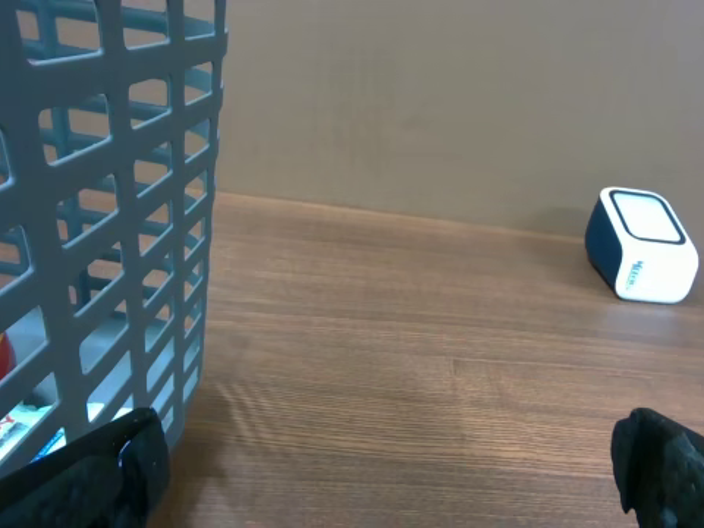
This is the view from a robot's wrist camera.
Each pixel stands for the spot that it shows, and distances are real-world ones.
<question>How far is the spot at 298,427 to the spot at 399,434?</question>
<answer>The distance is about 6.7 cm.</answer>
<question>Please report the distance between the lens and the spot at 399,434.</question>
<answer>Roughly 31.8 cm.</answer>
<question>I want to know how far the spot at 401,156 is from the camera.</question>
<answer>It's roughly 60.3 cm from the lens.</answer>
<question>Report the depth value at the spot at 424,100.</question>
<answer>It's roughly 56.5 cm from the lens.</answer>
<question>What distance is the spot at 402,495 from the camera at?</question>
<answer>Looks like 27.9 cm.</answer>
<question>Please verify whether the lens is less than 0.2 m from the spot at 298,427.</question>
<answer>nope</answer>
